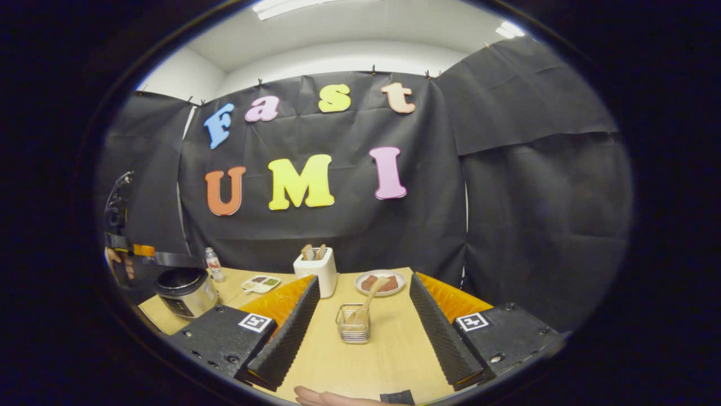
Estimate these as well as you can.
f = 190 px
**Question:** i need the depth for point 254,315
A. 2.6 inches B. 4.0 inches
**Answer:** A. 2.6 inches

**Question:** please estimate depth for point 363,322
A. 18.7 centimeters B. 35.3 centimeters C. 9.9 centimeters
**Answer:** B. 35.3 centimeters

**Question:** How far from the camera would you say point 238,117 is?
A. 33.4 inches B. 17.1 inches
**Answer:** A. 33.4 inches

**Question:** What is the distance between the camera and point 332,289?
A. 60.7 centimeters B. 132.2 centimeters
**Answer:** A. 60.7 centimeters

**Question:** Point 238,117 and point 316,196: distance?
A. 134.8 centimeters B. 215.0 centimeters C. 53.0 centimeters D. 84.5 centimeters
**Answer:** D. 84.5 centimeters

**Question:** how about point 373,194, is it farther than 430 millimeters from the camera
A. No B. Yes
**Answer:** B. Yes

